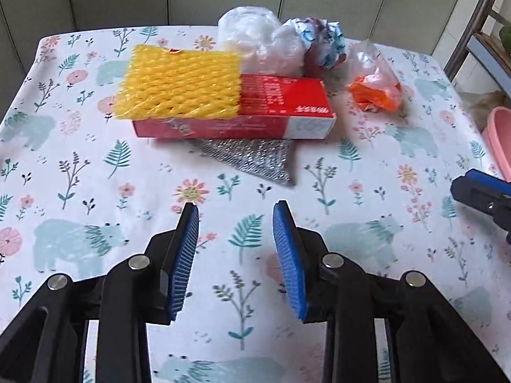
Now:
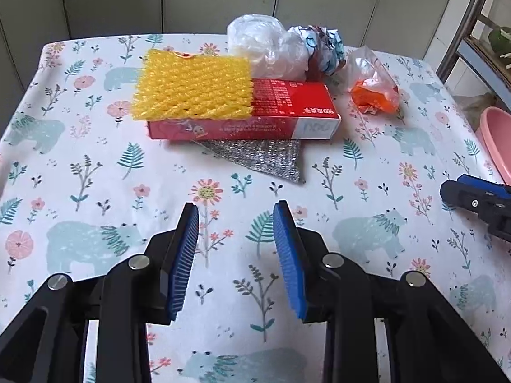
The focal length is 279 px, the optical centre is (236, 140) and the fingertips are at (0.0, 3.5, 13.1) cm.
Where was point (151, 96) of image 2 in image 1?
[134, 95]
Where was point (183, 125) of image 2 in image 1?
[169, 123]
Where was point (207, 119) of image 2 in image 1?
[192, 118]
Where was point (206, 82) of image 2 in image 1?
[191, 80]
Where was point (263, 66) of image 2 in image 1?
[255, 61]
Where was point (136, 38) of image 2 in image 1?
[131, 30]
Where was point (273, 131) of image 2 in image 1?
[263, 130]
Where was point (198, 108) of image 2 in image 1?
[182, 106]
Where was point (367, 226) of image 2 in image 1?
[358, 233]
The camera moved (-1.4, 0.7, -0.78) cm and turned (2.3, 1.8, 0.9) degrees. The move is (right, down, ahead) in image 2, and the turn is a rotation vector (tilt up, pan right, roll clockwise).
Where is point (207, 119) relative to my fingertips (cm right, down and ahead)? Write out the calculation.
Match in image 1: (192, 118)
Lens distortion: small
Without the rotation = (192, 118) rotated by (-2.3, -1.8, -0.9) degrees = (183, 130)
Shift in x = 183 - 207 = -24 px
Pixels from centre = 183 - 236 = -53 px
Depth = (focal length · move right - pixels from centre · move ahead) / shift = (279 · (-1.4) - (-53) · (-0.78)) / (-24) = (-390.6 - 41.34) / (-24) = -431.94 / (-24) = 18.0 cm
Right of the camera = (x - centre x) · depth / focal length = (207 - 236) · 18.0 / 279 = -1.9 cm
Down from the camera = (y - centre y) · depth / focal length = (119 - 140) · 18.0 / 279 = -1.4 cm
Offset = (right, down, depth) - fingertips = (-1.9, -1.4, 18.0) - (0.0, 3.5, 13.1) = (-1.9, -4.9, 4.9) cm
Between the fingers? no
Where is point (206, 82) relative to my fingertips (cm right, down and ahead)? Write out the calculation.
Match in image 1: (191, 80)
Lens distortion: small
Without the rotation = (191, 80) rotated by (-2.3, -1.8, -0.9) degrees = (181, 92)
Shift in x = 181 - 206 = -25 px
Pixels from centre = 181 - 236 = -55 px
Depth = (focal length · move right - pixels from centre · move ahead) / shift = (279 · (-1.4) - (-55) · (-0.78)) / (-25) = (-390.6 - 42.9) / (-25) = -433.5 / (-25) = 17.3 cm
Right of the camera ≈ -2.0 cm
Down from the camera ≈ -3.7 cm
Offset = (right, down, depth) - fingertips = (-2.0, -3.7, 17.3) - (0.0, 3.5, 13.1) = (-2.0, -7.2, 4.2) cm
Between the fingers? no
